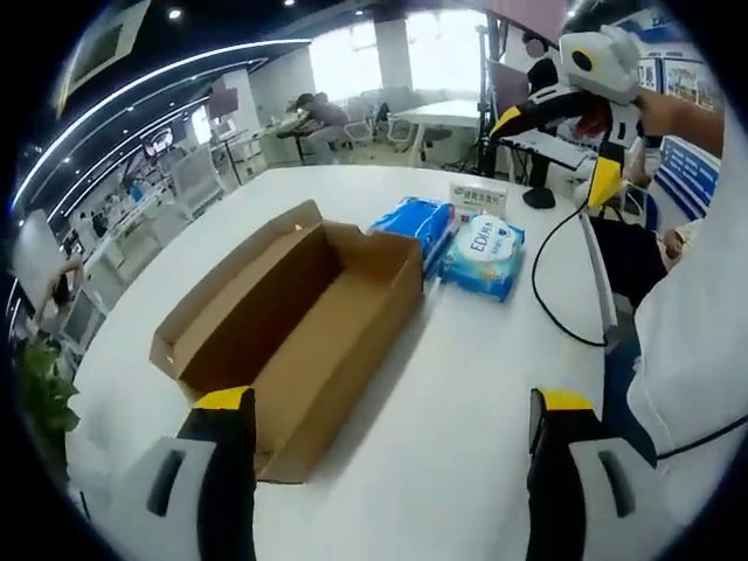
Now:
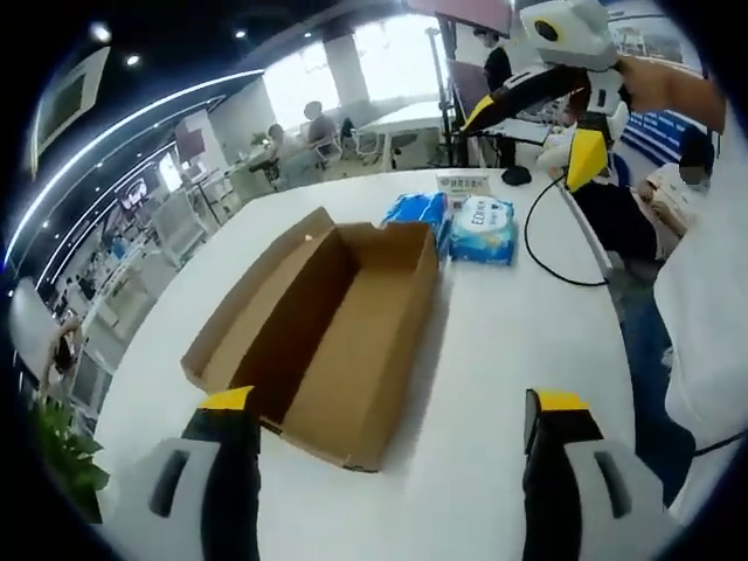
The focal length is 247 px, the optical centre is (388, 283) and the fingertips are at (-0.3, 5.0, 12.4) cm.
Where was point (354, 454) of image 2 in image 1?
[273, 464]
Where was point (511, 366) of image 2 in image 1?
[476, 401]
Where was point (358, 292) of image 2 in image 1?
[332, 296]
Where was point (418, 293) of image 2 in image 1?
[389, 313]
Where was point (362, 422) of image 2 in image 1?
[292, 432]
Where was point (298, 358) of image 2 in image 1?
[265, 348]
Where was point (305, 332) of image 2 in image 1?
[275, 324]
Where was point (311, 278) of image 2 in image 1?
[287, 272]
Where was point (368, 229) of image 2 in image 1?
[354, 233]
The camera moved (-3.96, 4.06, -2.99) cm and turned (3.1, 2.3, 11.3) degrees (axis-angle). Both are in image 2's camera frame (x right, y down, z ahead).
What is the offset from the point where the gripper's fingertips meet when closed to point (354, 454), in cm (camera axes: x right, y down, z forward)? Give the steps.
Match in image 1: (273, 464)
Lens distortion: too large to triangulate
Depth by eye: about 14.9 cm
Right of the camera: about -2.5 cm
Down from the camera: about 12.5 cm
Offset = (right, down, depth) - fingertips = (-2.5, 12.5, 14.9) - (-0.3, 5.0, 12.4) = (-2.2, 7.5, 2.5) cm
Would the fingertips close on that exact spot? no
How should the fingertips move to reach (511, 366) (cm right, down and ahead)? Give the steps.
Match in image 1: (476, 401)
Lens distortion: too large to triangulate
Depth by eye: about 24.6 cm
Right of the camera: about 14.0 cm
Down from the camera: about 9.4 cm
Offset = (right, down, depth) - fingertips = (14.0, 9.4, 24.6) - (-0.3, 5.0, 12.4) = (14.3, 4.4, 12.2) cm
Would the fingertips close on that exact spot? no
